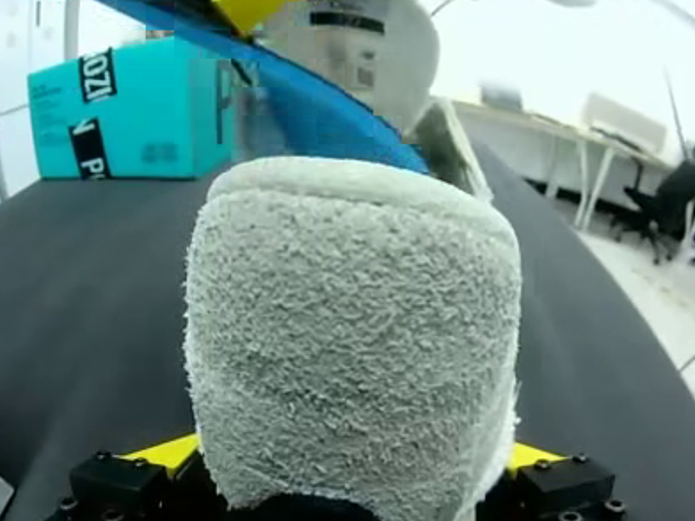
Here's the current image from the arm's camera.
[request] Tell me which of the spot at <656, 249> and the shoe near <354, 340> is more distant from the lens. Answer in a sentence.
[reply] Given the spot at <656, 249> and the shoe near <354, 340>, the farther one from the lens is the spot at <656, 249>.
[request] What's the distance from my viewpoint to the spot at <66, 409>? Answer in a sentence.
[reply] The depth at the spot at <66, 409> is 12.3 centimetres.
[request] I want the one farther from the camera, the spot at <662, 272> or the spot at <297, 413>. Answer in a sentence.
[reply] Of the spot at <662, 272> and the spot at <297, 413>, the one sitting further away is the spot at <662, 272>.
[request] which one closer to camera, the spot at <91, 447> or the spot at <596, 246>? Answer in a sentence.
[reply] In this photo, of the spot at <91, 447> and the spot at <596, 246>, the one closer to the camera is the spot at <91, 447>.
